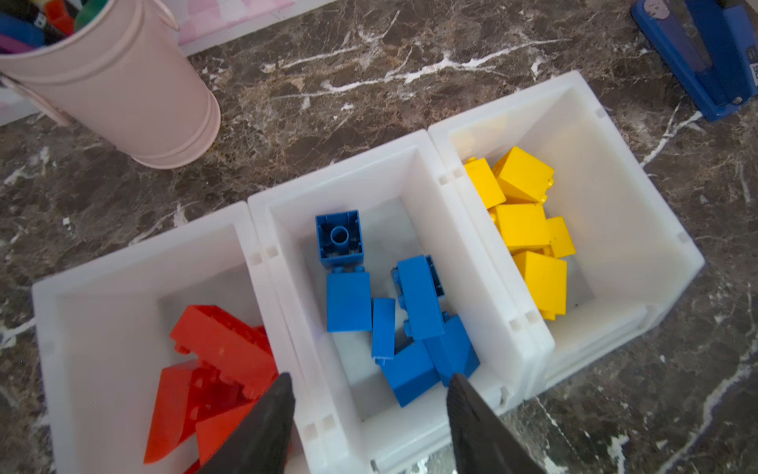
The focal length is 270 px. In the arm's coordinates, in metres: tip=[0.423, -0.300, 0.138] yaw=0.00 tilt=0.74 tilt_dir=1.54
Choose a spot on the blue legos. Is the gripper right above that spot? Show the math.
Blue legos: pixel (419, 295)
Spot straight below the gripper: (361, 350)
Gap right in the image: about 0.035 m
Gap up in the image: about 0.036 m
Image right, in the arm's axes = (cos(yaw), sin(yaw)) = (cos(0.00), sin(0.00)) = (1.000, 0.000)
Image up, in the arm's axes = (-sin(yaw), cos(yaw)) = (0.000, 1.000)
Move = gap right * image right + gap up * image up = 0.035 * (1.000, 0.000) + 0.036 * (0.000, 1.000) = (0.035, 0.036) m
Goal = tip + move = (0.423, -0.300) + (0.035, 0.036) = (0.458, -0.264) m
Length of the move = sqrt(0.035^2 + 0.036^2) = 0.050 m
Lined up (within 0.02 m)? 0.050 >= 0.02, so no
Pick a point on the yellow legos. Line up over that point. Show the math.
Yellow legos: pixel (525, 234)
Spot straight below the gripper: (361, 350)
Gap right in the image: about 0.126 m
Gap up in the image: about 0.081 m
Image right, in the arm's axes = (cos(yaw), sin(yaw)) = (cos(0.00), sin(0.00)) = (1.000, 0.000)
Image up, in the arm's axes = (-sin(yaw), cos(yaw)) = (0.000, 1.000)
Move = gap right * image right + gap up * image up = 0.126 * (1.000, 0.000) + 0.081 * (0.000, 1.000) = (0.126, 0.081) m
Goal = tip + move = (0.423, -0.300) + (0.126, 0.081) = (0.549, -0.219) m
Length of the move = sqrt(0.126^2 + 0.081^2) = 0.150 m
Lined up before the move (within 0.02 m)? 0.150 >= 0.02, so no
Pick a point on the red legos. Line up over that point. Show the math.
Red legos: pixel (221, 348)
Spot straight below the gripper: (361, 350)
Gap right in the image: about -0.081 m
Gap up in the image: about 0.007 m
Image right, in the arm's axes = (cos(yaw), sin(yaw)) = (cos(0.00), sin(0.00)) = (1.000, 0.000)
Image up, in the arm's axes = (-sin(yaw), cos(yaw)) = (0.000, 1.000)
Move = gap right * image right + gap up * image up = -0.081 * (1.000, 0.000) + 0.007 * (0.000, 1.000) = (-0.081, 0.007) m
Goal = tip + move = (0.423, -0.300) + (-0.081, 0.007) = (0.342, -0.293) m
Length of the move = sqrt((-0.081)^2 + 0.007^2) = 0.081 m
Lined up before the move (within 0.02 m)? 0.081 >= 0.02, so no
